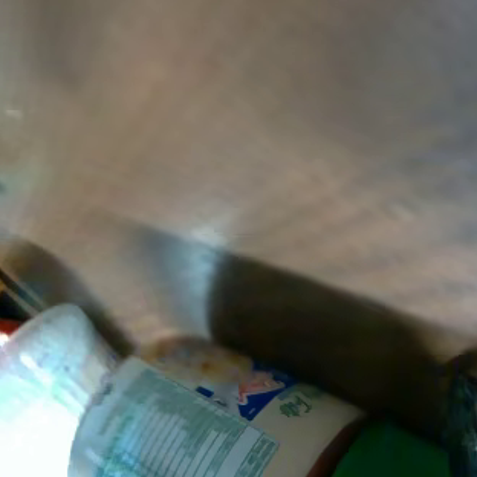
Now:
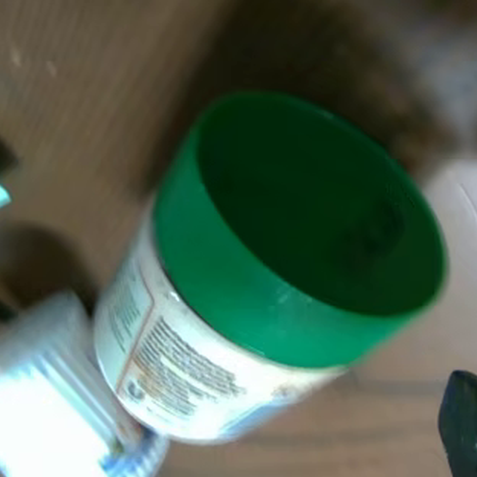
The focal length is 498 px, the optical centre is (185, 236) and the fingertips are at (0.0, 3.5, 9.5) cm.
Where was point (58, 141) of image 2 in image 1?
[37, 177]
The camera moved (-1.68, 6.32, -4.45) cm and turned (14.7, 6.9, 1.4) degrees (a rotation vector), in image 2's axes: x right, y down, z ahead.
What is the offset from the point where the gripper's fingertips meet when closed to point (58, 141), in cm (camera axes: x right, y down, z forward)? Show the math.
In image 1: (37, 177)
Lens distortion: small
Without the rotation = (37, 177) rotated by (-14.7, -6.9, -1.4) degrees = (-32, 310)
Shift in y = 310 − 141 = 169 px
Pixels from centre = 310 − 236 = 74 px
Depth = (focal length × move down − pixels from centre × move ahead) / shift = (498 × 6.32 − 74 × (-4.45)) / 169 = (3147.36 − (-329.3)) / 169 = 3476.66 / 169 = 20.6 cm
Right of the camera = (x − centre x) × depth / focal length = (58 − 185) × 20.6 / 498 = -5.3 cm
Down from the camera = (y − centre y) × depth / focal length = (141 − 236) × 20.6 / 498 = -3.9 cm
Offset = (right, down, depth) − fingertips = (-5.3, -3.9, 20.6) − (0.0, 3.5, 9.5) = (-5.3, -7.4, 11.1) cm
Between the fingers? no
